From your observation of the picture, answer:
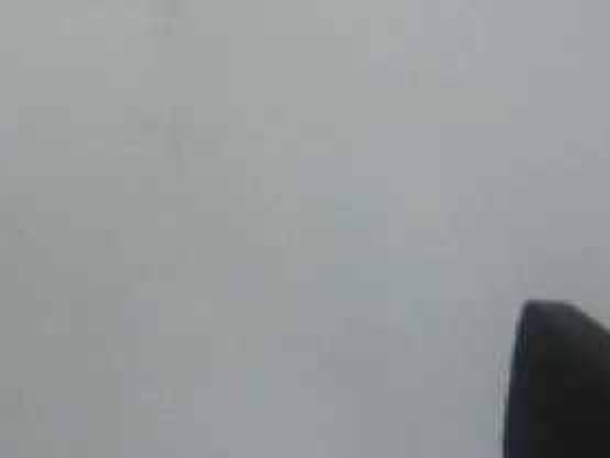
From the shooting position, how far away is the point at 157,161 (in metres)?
0.443

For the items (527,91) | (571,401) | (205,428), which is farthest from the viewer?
(527,91)

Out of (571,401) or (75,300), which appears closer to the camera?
(571,401)

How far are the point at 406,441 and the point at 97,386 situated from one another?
0.105 metres

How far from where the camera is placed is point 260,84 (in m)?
0.468

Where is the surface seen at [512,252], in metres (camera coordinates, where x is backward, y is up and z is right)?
(-0.420, -0.008, 0.075)

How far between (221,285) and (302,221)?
0.042 meters

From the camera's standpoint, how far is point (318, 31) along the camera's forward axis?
486 mm

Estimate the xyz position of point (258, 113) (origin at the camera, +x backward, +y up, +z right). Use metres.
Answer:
(-0.458, 0.048, -0.019)

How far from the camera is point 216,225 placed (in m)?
0.425

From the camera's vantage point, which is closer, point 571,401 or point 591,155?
point 571,401

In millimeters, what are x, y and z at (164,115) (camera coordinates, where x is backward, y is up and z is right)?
(-458, 47, -59)

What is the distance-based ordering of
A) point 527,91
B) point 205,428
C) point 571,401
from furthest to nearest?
1. point 527,91
2. point 205,428
3. point 571,401

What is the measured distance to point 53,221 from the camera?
42.6 cm

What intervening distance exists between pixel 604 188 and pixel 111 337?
0.642 ft

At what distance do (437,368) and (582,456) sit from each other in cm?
28.1

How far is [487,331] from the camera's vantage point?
0.401m

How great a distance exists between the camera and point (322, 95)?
0.465 m

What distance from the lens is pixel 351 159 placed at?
44.5 centimetres

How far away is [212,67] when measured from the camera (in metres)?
0.474

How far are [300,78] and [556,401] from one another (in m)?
0.364

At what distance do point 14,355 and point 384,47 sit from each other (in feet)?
0.675
